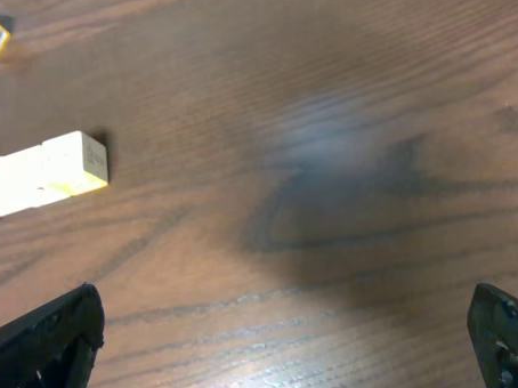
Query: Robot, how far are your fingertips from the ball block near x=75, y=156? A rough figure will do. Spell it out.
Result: Twenty centimetres
